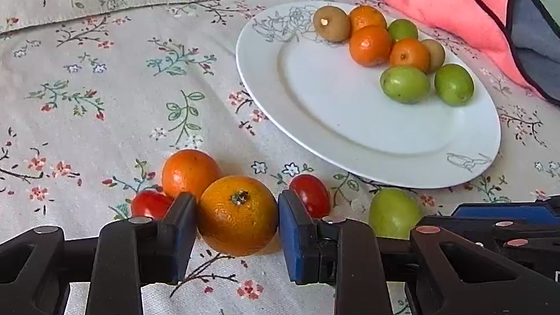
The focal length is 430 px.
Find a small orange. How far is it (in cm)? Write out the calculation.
Pixel: (370, 43)
Edges: (365, 27), (375, 65)
Size in the image = sqrt((375 - 365)**2 + (65 - 27)**2) = 39 px
Actual size ~ 3.0 cm
Distance from the camera = focal length * actual size / size in the image = 430 * 3.0 / 39 = 33.1 cm
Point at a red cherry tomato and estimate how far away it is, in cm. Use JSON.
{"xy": [148, 202], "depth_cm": 19.8}
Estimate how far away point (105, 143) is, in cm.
24.1
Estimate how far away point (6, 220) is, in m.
0.19
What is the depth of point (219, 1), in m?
0.38
